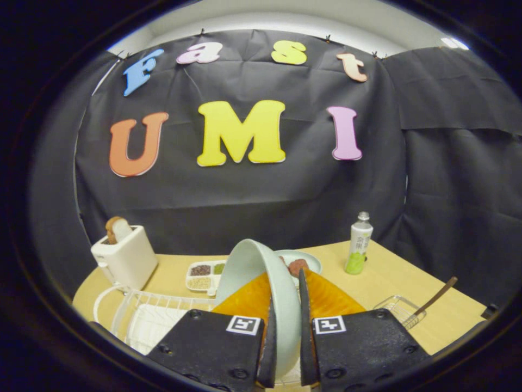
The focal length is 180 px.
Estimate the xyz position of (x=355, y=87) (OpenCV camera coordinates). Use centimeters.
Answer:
(46.9, -68.7, 66.1)

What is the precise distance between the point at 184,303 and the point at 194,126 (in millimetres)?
687

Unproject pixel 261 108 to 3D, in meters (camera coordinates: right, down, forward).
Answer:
(-0.017, -0.414, 0.640)

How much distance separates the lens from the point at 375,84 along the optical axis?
65.8cm

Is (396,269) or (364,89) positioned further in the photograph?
(364,89)

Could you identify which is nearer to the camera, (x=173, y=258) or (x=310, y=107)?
(x=173, y=258)

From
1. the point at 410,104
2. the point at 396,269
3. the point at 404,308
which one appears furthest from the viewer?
the point at 410,104

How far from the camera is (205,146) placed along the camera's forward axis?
0.638 metres

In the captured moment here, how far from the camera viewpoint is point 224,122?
0.632 metres

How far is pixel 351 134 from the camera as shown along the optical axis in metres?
0.695

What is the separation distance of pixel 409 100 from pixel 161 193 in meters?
1.388

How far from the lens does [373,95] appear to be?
66.9cm

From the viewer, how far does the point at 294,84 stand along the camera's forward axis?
0.638 meters

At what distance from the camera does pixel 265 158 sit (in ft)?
2.212

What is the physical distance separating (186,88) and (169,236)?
73.3 centimetres

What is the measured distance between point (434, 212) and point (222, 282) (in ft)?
3.221

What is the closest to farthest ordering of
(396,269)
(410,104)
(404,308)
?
(404,308), (396,269), (410,104)

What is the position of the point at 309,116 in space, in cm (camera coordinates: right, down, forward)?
(19.4, -39.8, 67.0)

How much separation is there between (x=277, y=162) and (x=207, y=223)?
39.3cm

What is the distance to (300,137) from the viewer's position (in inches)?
26.68

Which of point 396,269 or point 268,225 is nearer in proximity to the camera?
point 396,269

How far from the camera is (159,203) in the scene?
2.096 ft

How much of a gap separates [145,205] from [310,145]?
0.755 m
